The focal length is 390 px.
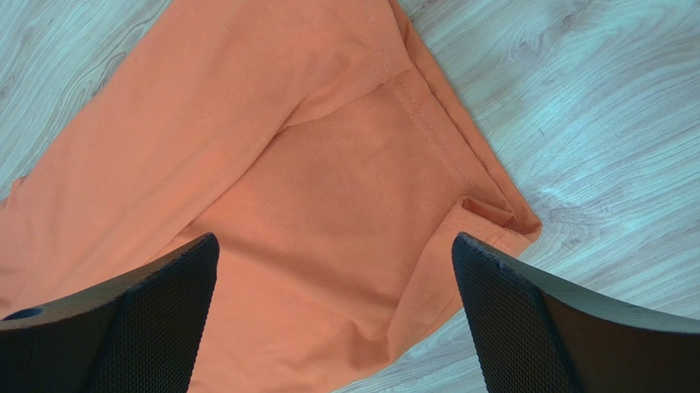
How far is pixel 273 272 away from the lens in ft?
0.957

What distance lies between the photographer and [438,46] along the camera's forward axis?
22.3 centimetres

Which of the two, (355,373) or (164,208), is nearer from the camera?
(355,373)

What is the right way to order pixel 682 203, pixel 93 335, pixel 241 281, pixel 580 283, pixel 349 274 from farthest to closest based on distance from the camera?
pixel 241 281 → pixel 349 274 → pixel 580 283 → pixel 682 203 → pixel 93 335

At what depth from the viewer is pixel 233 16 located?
0.255m

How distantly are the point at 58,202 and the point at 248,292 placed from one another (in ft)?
0.654

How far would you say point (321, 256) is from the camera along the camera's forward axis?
27.6 cm

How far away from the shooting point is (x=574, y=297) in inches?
3.32

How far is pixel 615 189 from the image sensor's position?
0.697 feet

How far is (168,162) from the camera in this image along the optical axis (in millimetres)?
297

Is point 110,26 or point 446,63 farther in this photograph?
point 110,26

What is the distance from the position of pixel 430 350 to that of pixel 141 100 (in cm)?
27.9

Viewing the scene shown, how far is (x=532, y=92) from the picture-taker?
21.4 cm

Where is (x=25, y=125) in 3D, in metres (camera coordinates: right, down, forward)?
(-0.291, -0.064, 0.337)

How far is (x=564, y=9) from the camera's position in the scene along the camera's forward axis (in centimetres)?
20.1

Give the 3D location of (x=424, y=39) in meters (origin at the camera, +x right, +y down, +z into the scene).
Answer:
(0.043, -0.090, 0.224)

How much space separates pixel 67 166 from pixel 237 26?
0.662ft

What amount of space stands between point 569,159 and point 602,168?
0.055ft

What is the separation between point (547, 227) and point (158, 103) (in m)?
0.279

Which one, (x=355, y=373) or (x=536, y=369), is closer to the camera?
(x=536, y=369)

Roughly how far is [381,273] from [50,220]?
1.020 feet

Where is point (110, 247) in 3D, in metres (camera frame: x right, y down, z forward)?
(-0.212, 0.046, 0.338)

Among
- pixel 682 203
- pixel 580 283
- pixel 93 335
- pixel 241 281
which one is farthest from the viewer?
pixel 241 281
